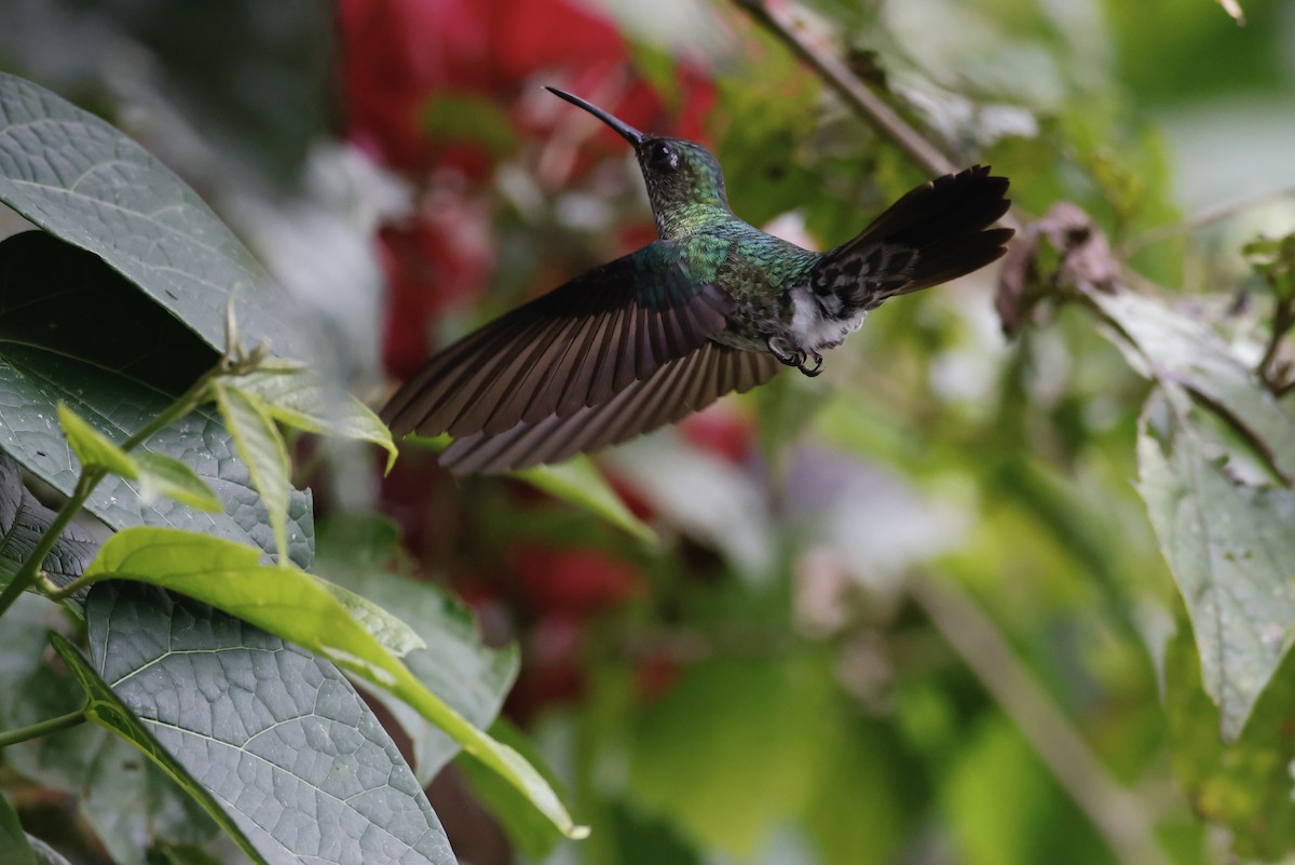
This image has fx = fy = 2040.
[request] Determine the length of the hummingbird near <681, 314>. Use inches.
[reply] 5.2 inches.
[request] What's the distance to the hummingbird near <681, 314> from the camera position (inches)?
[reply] 15.8 inches.
